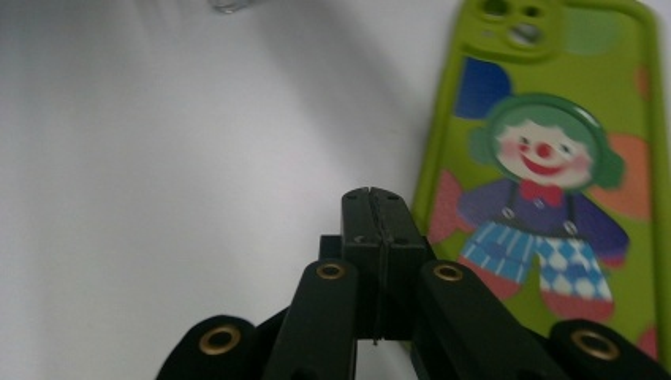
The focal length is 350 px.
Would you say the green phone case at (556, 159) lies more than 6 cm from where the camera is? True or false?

true

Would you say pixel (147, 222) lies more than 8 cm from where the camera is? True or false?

true

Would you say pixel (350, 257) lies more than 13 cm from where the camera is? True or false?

false

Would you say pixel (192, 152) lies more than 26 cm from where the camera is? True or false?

false

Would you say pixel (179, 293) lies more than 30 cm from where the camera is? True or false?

false

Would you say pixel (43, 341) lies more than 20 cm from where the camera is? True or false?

false

